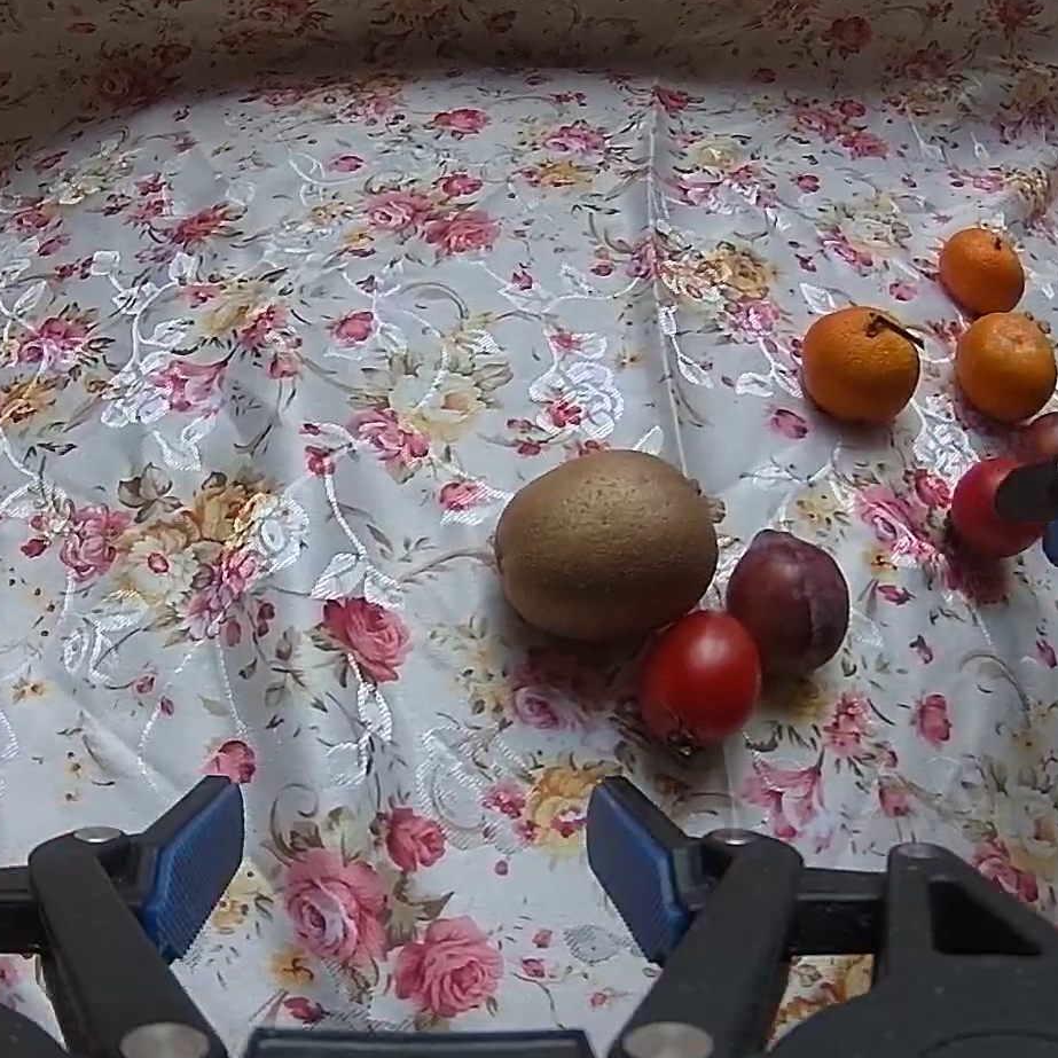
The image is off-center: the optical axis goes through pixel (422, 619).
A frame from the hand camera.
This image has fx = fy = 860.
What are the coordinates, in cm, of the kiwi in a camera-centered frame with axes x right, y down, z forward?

(4.6, -1.1, 20.6)

